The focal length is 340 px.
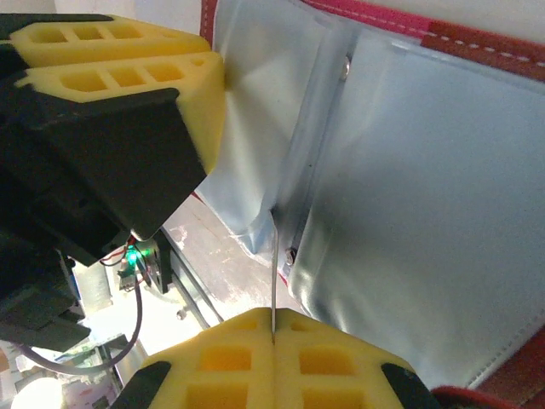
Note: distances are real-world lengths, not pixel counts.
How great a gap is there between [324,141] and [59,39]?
0.301 feet

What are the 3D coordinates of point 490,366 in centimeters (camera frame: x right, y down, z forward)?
(5.4, 4.0, 8.2)

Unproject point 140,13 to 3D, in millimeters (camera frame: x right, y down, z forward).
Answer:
(-79, -116, 201)

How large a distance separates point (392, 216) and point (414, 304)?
1.05 inches

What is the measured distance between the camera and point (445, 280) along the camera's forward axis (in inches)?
3.38

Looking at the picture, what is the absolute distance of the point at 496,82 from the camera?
65 mm

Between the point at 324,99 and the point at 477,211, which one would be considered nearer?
the point at 477,211

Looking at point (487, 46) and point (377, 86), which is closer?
point (487, 46)

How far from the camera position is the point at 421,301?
94mm

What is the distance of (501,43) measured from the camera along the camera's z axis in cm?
6.2

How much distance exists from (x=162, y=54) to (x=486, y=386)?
13.9cm

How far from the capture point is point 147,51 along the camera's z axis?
11.3 centimetres

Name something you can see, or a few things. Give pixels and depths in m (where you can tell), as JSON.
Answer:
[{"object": "pale sleeves", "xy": [426, 170], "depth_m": 0.082}, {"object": "thin credit card", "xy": [273, 273]}]

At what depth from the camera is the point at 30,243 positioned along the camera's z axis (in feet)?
0.264

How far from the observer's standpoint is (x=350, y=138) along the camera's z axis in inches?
3.83

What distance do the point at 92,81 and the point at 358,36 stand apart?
0.073 m

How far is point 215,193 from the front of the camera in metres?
0.163

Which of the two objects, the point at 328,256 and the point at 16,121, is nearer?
the point at 16,121
